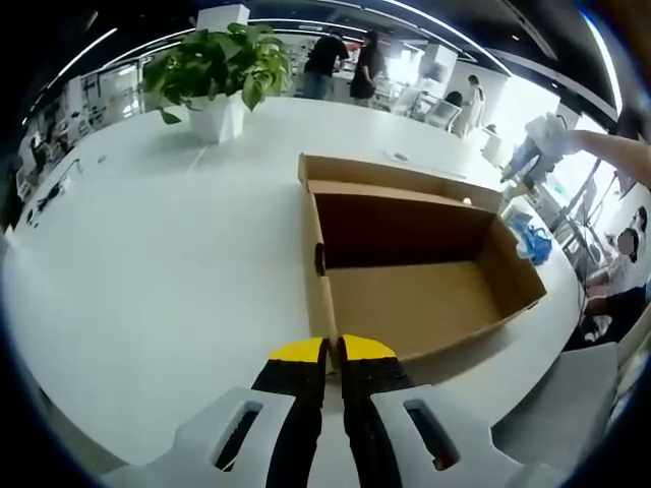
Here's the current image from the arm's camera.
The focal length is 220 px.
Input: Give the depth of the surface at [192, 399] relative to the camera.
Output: 123mm
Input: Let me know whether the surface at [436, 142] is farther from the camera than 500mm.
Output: yep
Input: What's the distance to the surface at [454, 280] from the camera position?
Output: 274mm
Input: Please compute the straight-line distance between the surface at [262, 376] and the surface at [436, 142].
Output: 952mm
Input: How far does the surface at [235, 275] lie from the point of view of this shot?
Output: 222mm
